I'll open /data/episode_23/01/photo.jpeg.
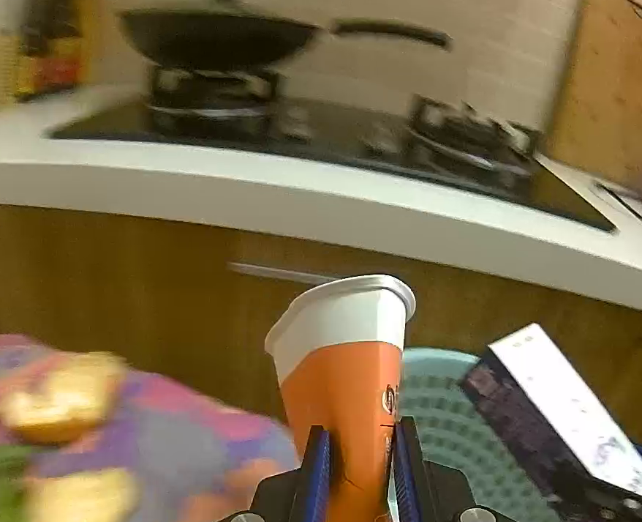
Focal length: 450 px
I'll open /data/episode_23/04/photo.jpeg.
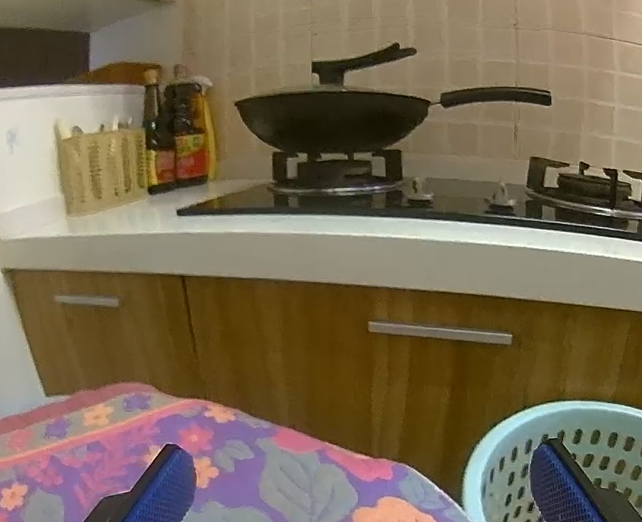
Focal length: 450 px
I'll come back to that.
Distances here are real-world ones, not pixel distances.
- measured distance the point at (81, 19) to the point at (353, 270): 1.108 m
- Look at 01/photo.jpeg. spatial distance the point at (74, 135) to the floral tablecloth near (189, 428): 0.395 m
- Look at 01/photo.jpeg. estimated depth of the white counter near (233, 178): 0.397 m
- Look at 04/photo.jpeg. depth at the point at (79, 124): 0.775 m
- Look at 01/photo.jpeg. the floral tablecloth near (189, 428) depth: 0.274 m
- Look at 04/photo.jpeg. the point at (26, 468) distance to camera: 0.259 m
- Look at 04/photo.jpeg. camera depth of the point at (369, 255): 0.417 m
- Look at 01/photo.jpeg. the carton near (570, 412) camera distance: 0.203 m
